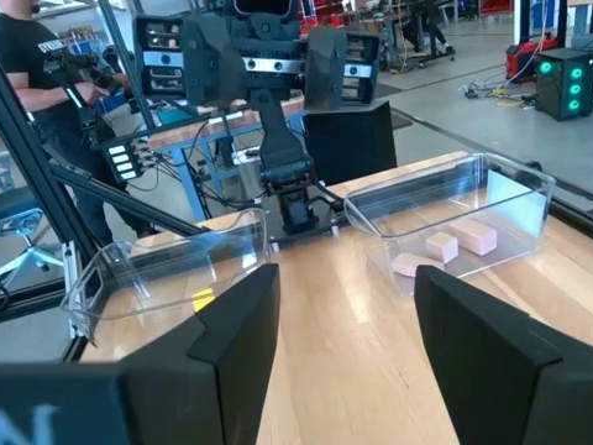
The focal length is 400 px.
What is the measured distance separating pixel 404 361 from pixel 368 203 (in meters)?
0.33

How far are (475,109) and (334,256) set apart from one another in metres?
3.79

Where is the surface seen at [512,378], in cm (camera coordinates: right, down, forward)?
(3.5, 2.6, 6.4)

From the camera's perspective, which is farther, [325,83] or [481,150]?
[481,150]

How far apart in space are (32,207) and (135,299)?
2.27 m

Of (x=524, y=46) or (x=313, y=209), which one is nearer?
(x=313, y=209)

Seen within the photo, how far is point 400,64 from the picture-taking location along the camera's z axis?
18.516 ft

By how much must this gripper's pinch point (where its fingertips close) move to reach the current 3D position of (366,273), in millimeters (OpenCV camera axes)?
(86, 55, 458)

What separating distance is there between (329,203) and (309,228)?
71 mm

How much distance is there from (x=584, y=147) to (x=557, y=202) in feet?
8.40

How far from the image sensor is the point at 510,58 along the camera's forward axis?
394.7cm

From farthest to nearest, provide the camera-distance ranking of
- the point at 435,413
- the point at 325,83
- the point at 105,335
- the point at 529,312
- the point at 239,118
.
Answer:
the point at 239,118
the point at 105,335
the point at 529,312
the point at 435,413
the point at 325,83

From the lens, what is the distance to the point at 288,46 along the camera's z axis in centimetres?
33.3

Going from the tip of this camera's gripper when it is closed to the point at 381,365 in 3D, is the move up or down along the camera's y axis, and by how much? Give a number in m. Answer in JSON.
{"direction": "down", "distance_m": 0.133}

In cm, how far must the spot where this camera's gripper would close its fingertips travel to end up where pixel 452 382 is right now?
3.6

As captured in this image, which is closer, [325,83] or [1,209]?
[325,83]

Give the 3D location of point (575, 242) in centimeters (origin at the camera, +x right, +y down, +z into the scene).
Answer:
(37.1, 2.7, 51.5)

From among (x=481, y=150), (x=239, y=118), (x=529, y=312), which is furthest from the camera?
(x=481, y=150)

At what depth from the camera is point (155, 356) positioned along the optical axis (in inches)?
2.41

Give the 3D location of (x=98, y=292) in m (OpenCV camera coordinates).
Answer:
(-0.306, 0.108, 0.624)

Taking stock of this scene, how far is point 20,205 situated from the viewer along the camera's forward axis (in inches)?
95.06

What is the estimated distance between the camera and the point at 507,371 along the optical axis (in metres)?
0.07

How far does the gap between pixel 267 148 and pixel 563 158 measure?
2590 millimetres

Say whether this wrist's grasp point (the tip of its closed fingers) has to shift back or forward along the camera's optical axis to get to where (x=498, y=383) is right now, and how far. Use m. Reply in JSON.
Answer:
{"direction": "back", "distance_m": 0.041}

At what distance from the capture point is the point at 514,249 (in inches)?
20.53

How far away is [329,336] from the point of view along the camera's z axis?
472mm

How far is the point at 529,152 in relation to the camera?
8.813ft
